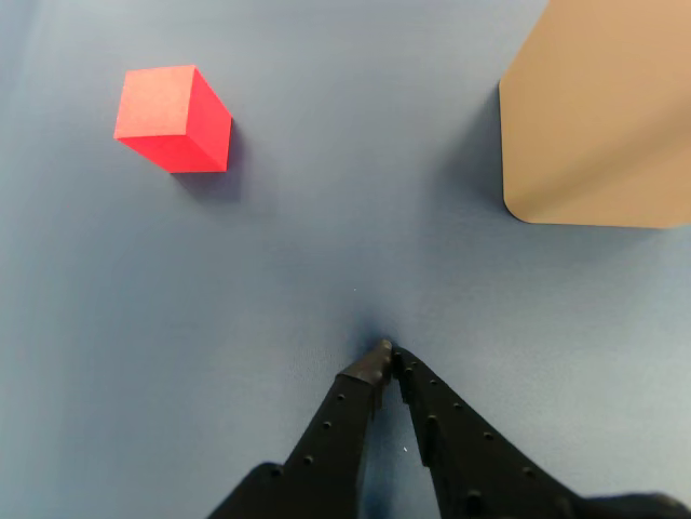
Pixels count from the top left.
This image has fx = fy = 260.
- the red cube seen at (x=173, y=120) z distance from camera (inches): 5
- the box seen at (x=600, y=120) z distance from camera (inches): 4
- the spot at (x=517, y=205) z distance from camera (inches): 6
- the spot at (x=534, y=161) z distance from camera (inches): 5
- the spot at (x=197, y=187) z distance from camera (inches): 7
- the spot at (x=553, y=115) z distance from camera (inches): 5
